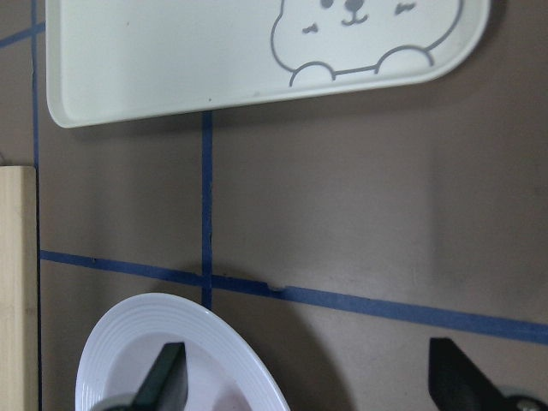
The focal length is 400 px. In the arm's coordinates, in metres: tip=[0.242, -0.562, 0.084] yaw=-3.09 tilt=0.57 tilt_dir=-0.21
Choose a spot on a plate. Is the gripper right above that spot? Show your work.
Plate: pixel (126, 60)
Going straight down, the gripper lands at: (374, 310)
Offset right in the image ~ -0.201 m
Offset up in the image ~ 0.192 m
Image right, in the arm's axes = (cos(yaw), sin(yaw)) = (cos(-3.09), sin(-3.09)) = (-0.999, -0.052)
Image up, in the arm's axes = (-sin(yaw), cos(yaw)) = (0.052, -0.999)
Move = offset right * image right + offset up * image up = -0.201 * (-0.999, -0.052) + 0.192 * (0.052, -0.999) = (0.211, -0.181) m
New position = tip + move = (0.242, -0.562) + (0.211, -0.181) = (0.453, -0.743) m
Length of the move = sqrt(0.211**2 + (-0.181)**2) = 0.278 m
Lined up (within 0.02 m)? 0.278 >= 0.02, so no
